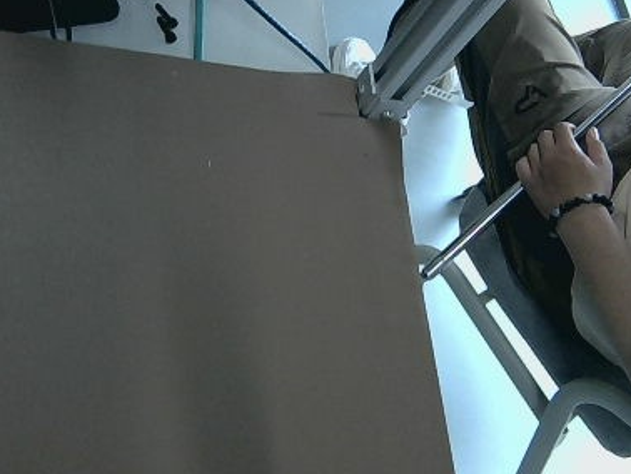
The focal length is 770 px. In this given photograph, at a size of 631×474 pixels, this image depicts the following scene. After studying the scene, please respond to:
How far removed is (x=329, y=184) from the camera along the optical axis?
518mm

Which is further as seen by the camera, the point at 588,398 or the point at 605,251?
the point at 588,398

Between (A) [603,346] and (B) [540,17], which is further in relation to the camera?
(B) [540,17]

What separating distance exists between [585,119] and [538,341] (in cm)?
30.4

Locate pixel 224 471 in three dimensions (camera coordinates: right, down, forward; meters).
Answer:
(-0.049, 0.125, 0.421)

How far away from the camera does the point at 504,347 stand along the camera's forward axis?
1112mm

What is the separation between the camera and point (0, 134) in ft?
1.45

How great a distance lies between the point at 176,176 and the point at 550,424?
2.460 feet

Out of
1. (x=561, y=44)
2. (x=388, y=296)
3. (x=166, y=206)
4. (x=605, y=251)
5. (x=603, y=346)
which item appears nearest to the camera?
(x=166, y=206)

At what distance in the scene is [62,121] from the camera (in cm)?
46.0

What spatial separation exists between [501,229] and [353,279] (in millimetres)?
596

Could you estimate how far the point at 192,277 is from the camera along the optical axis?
0.45 meters

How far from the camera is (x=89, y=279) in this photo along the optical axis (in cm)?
43.0

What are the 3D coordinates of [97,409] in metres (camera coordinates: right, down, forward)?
(-0.113, 0.089, 0.407)

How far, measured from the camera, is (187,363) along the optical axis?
0.43 metres

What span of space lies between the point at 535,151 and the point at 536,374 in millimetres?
339

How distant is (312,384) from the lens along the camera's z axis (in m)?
0.46

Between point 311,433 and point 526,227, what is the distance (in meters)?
0.64

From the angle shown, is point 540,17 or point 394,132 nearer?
point 394,132

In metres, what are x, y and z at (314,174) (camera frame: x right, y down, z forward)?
(-0.001, -0.042, 0.516)

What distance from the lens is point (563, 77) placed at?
1037 millimetres

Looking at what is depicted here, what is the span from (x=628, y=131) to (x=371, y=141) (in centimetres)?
61.9

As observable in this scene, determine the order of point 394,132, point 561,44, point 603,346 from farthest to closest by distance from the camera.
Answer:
point 561,44 → point 603,346 → point 394,132
